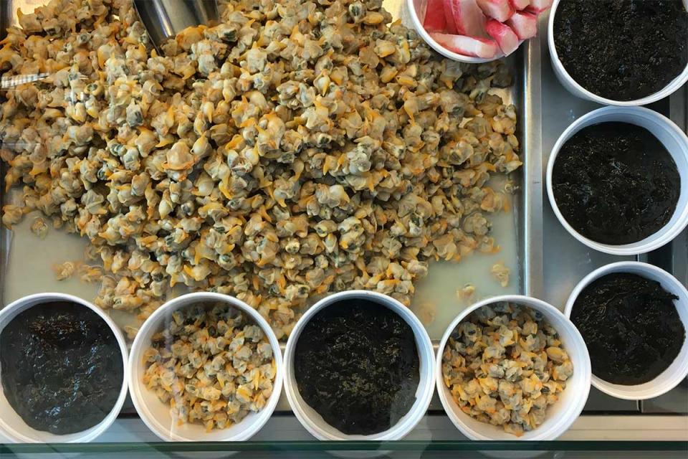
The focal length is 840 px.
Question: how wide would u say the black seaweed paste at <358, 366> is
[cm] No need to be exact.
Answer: 9 cm.

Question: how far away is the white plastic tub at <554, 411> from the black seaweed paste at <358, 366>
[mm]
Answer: 161 mm.

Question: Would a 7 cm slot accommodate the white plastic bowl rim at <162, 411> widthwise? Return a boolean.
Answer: False

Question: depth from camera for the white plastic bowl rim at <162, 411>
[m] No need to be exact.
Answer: 0.64 m.

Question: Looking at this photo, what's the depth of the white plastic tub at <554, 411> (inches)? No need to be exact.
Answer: 26 in.

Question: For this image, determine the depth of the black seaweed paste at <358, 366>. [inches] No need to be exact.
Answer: 25 in.

